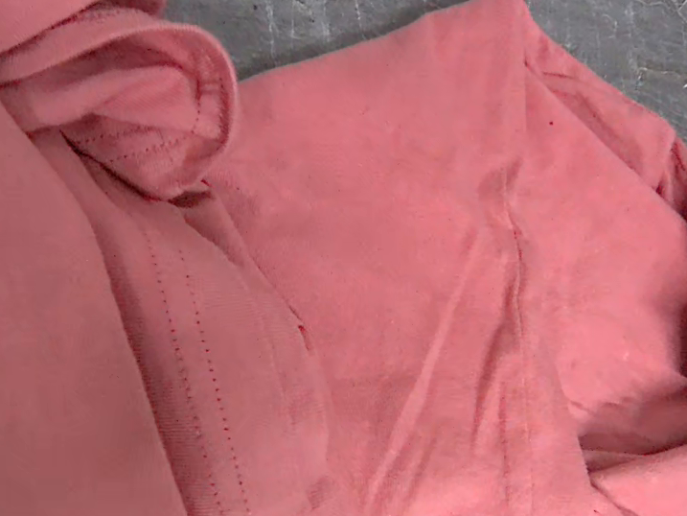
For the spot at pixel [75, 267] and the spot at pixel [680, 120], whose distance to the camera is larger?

the spot at pixel [680, 120]

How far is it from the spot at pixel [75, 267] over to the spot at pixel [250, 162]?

8.6 centimeters

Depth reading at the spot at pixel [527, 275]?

23.9 centimeters

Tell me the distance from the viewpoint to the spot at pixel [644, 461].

22.6 centimeters

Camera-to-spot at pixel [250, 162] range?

21.4 centimeters

